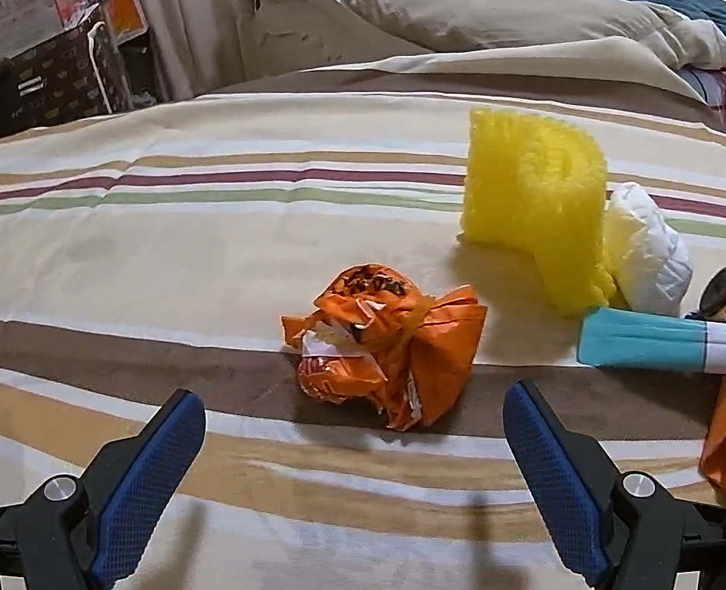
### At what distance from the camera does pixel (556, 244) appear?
approx. 0.154 metres

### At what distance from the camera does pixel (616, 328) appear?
approx. 0.156 metres

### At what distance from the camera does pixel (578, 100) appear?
approx. 0.313 metres

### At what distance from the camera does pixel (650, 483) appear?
approx. 0.072 metres

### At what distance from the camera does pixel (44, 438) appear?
approx. 0.143 metres

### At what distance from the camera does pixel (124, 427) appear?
approx. 0.149 metres

